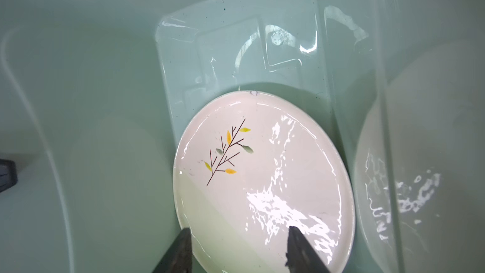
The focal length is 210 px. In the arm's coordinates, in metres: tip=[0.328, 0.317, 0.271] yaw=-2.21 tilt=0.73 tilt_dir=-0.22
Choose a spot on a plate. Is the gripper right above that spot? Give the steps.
Plate: at (261, 178)
Going straight down, the gripper lands at: (283, 198)
Gap right in the picture ≈ -0.023 m
Gap up in the picture ≈ 0.018 m
Picture right, in the arm's axes = (cos(yaw), sin(yaw)) = (cos(-2.21), sin(-2.21)) = (-0.597, -0.803)
Picture up, in the arm's axes = (-sin(yaw), cos(yaw)) = (0.803, -0.597)
Move = gap right * picture right + gap up * picture up = -0.023 * (-0.597, -0.803) + 0.018 * (0.803, -0.597) = (0.028, 0.008) m
Goal = tip + move = (0.328, 0.317) + (0.028, 0.008) = (0.356, 0.325) m
Length of the move = sqrt(0.028^2 + 0.008^2) = 0.029 m
Lined up (within 0.02 m)? 0.029 >= 0.02, so no
